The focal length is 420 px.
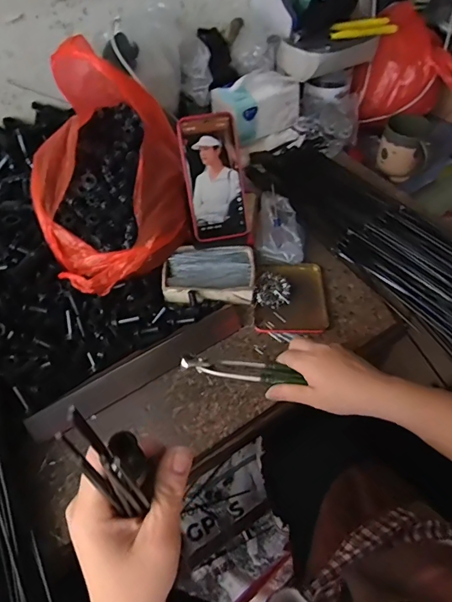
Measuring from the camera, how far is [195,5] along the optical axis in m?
0.817

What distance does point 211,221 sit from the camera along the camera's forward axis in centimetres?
59.5

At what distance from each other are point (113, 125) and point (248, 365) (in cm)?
41.1

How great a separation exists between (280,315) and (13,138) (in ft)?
1.788

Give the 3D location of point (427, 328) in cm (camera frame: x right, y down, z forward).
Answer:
(27.4, 3.7, 57.4)

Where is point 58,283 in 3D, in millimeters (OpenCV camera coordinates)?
(-222, -23, 562)

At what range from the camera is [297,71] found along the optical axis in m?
0.815

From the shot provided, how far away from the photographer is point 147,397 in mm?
525

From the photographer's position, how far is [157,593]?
0.243 m

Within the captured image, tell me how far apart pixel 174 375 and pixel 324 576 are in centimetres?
29.6

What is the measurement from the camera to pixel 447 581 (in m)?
0.259

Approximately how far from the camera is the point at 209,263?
2.050 feet

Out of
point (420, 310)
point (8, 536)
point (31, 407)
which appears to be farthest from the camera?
point (420, 310)

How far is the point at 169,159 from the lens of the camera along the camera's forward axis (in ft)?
1.964

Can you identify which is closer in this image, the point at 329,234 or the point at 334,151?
the point at 329,234

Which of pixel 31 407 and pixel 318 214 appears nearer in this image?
pixel 31 407

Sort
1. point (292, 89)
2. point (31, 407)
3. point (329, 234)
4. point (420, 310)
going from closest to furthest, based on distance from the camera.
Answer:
point (31, 407) < point (420, 310) < point (329, 234) < point (292, 89)

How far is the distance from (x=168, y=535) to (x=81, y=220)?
44.0cm

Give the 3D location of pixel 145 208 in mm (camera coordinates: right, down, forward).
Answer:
(-105, -120, 550)

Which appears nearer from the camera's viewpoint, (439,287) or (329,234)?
(439,287)

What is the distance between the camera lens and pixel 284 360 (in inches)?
18.87

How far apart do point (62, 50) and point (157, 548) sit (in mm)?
569

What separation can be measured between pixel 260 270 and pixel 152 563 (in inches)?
18.00
